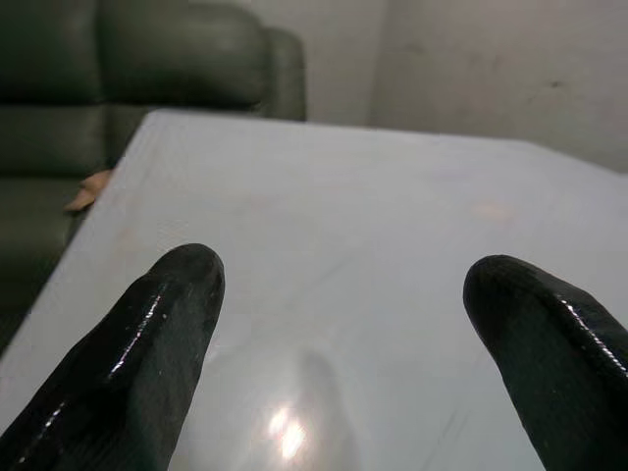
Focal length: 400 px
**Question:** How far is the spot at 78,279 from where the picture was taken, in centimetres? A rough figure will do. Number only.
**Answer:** 23

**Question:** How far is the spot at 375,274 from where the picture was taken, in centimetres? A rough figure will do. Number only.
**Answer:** 28

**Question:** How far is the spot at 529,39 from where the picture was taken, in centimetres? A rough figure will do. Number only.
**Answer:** 94

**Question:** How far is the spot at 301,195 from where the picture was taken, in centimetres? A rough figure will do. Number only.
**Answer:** 40

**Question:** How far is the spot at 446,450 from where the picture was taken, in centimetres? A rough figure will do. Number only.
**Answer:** 16

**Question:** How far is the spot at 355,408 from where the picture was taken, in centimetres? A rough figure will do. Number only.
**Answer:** 17

